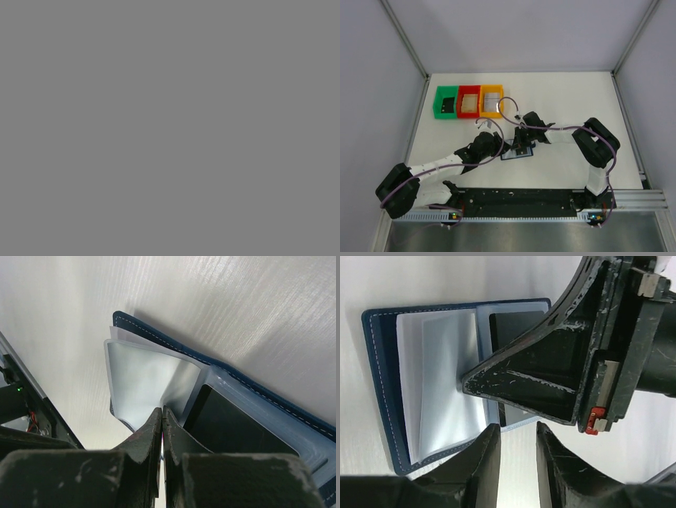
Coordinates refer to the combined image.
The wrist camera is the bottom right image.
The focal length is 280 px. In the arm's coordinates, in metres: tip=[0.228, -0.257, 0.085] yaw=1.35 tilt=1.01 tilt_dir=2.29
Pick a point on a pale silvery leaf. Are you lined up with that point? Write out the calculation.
Pale silvery leaf: pixel (440, 386)
Where the gripper would land if it went straight down: (451, 412)
Offset right in the picture: about -0.008 m
Offset up in the picture: about 0.019 m
Picture right, in the arm's axes = (cos(yaw), sin(yaw)) = (cos(1.35), sin(1.35)) = (0.219, 0.976)
Picture up, in the arm's axes = (-sin(yaw), cos(yaw)) = (-0.976, 0.219)
Move = offset right * picture right + offset up * picture up = -0.008 * (0.219, 0.976) + 0.019 * (-0.976, 0.219) = (-0.020, -0.004) m
New position = tip + move = (0.228, -0.257) + (-0.020, -0.004) = (0.208, -0.261) m
Distance to move = sqrt((-0.020)^2 + (-0.004)^2) = 0.02040 m
Lined up (within 0.02 m)? 0.02040 >= 0.02, so no
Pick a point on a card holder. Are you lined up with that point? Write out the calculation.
Card holder: pixel (379, 386)
Where the gripper would land if it went straight down: (451, 412)
Offset right in the picture: about -0.048 m
Offset up in the picture: about 0.022 m
Picture right, in the arm's axes = (cos(yaw), sin(yaw)) = (cos(1.35), sin(1.35)) = (0.219, 0.976)
Picture up, in the arm's axes = (-sin(yaw), cos(yaw)) = (-0.976, 0.219)
Move = offset right * picture right + offset up * picture up = -0.048 * (0.219, 0.976) + 0.022 * (-0.976, 0.219) = (-0.032, -0.042) m
New position = tip + move = (0.228, -0.257) + (-0.032, -0.042) = (0.196, -0.299) m
Distance to move = sqrt((-0.032)^2 + (-0.042)^2) = 0.053 m
Lined up (within 0.02 m)? 0.053 >= 0.02, so no
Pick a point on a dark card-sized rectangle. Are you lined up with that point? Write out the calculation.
Dark card-sized rectangle: pixel (512, 322)
Where the gripper would land if it went straight down: (451, 412)
Offset right in the picture: about 0.050 m
Offset up in the picture: about 0.066 m
Picture right, in the arm's axes = (cos(yaw), sin(yaw)) = (cos(1.35), sin(1.35)) = (0.219, 0.976)
Picture up, in the arm's axes = (-sin(yaw), cos(yaw)) = (-0.976, 0.219)
Move = offset right * picture right + offset up * picture up = 0.050 * (0.219, 0.976) + 0.066 * (-0.976, 0.219) = (-0.053, 0.063) m
New position = tip + move = (0.228, -0.257) + (-0.053, 0.063) = (0.175, -0.194) m
Distance to move = sqrt((-0.053)^2 + 0.063^2) = 0.082 m
Lined up (within 0.02 m)? 0.082 >= 0.02, so no
